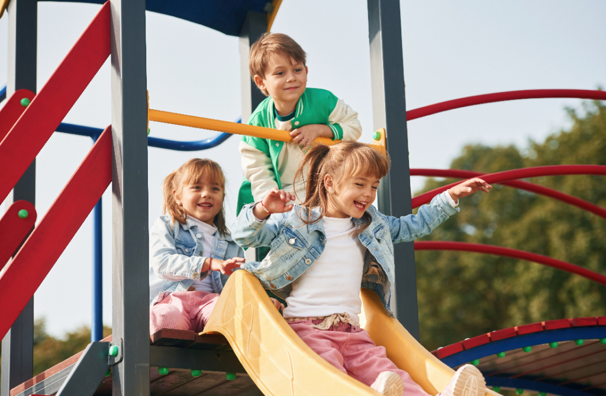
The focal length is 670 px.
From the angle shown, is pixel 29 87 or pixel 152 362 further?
pixel 29 87

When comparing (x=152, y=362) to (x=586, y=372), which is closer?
(x=152, y=362)

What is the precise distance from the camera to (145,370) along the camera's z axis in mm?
2111

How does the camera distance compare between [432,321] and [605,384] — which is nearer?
[605,384]

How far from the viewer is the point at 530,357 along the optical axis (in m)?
3.69

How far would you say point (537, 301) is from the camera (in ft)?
57.3

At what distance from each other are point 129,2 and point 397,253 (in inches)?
55.2

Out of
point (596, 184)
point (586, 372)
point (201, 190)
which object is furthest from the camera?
point (596, 184)

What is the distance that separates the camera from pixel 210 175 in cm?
323

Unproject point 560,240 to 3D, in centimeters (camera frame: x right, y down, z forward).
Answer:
(695, 116, 1797)

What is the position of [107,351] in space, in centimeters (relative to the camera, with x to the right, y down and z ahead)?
(-63, 49, 214)

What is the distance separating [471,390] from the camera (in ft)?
5.63

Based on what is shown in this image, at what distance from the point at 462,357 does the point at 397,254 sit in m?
0.91

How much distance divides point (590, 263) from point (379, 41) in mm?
15806

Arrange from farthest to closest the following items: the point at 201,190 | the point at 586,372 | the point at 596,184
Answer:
the point at 596,184
the point at 586,372
the point at 201,190

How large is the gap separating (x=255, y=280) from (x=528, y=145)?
21479 millimetres

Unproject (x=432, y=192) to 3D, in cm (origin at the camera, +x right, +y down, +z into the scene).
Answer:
(63, -3, 321)

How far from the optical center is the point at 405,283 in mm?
2695

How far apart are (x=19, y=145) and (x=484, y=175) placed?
187cm

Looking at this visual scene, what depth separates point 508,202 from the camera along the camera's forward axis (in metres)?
21.2

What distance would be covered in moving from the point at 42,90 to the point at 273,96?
116cm

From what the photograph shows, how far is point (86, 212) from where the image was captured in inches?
88.0

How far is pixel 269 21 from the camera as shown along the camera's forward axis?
3904 mm
